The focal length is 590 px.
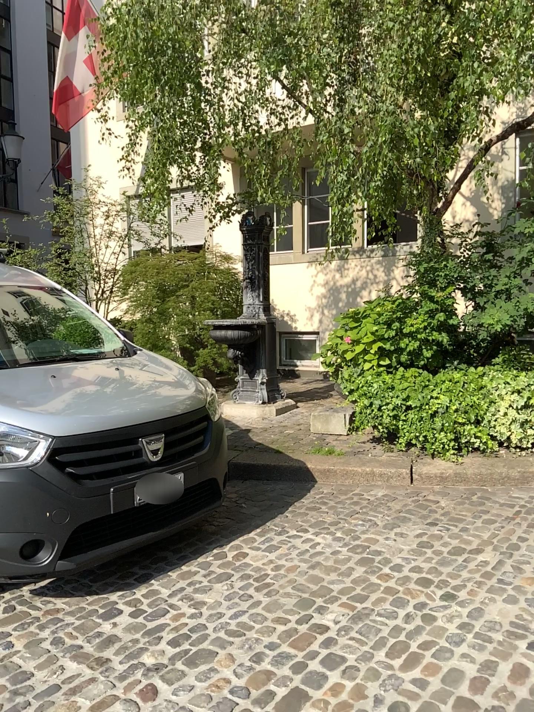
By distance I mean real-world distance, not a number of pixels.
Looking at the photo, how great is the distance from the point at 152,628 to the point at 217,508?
139cm

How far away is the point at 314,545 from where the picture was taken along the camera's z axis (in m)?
3.24

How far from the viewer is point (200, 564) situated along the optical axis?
3.04 meters

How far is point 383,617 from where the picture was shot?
2.48 m

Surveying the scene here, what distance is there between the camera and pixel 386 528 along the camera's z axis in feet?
11.2

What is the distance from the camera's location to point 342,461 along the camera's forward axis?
4723 mm

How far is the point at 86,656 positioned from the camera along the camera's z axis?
2293 millimetres

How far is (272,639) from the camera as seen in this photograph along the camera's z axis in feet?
7.72

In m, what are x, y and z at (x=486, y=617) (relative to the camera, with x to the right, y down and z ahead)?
(0.90, 1.09, 2.44)

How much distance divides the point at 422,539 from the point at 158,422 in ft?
5.15

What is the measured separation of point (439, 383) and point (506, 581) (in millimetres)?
2090

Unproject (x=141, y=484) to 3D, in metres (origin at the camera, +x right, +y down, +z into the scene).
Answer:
(-0.61, 0.63, 2.85)

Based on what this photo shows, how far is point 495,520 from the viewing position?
3.45m

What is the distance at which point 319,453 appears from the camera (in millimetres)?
4973

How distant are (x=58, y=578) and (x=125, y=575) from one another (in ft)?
1.06

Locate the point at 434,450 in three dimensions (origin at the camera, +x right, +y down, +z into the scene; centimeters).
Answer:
(130, 76, 464)
